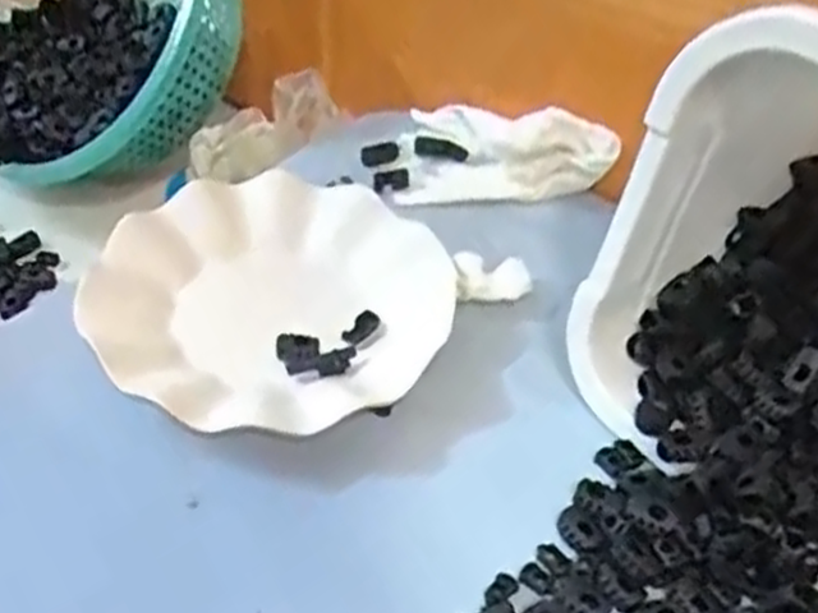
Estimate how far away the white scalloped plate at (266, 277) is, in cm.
48.1
